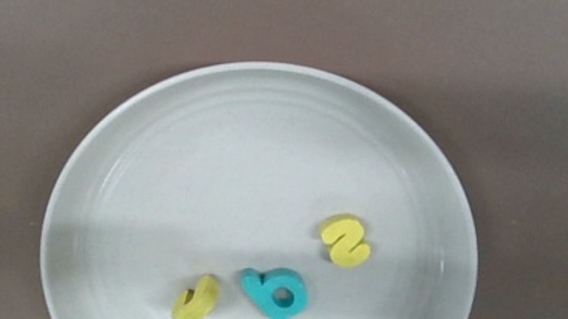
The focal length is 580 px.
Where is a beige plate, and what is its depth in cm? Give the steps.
Pixel: (224, 155)
Endpoints: (41, 259), (477, 259)
Size in pixels = 477 - 41 = 436 px
Physical size ≈ 19.7 cm
Depth = focal length · physical size / size in pixels = 580 · 19.7 / 436 = 26.2 cm
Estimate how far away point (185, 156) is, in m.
0.267
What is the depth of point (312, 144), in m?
0.263
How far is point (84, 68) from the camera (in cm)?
26.2
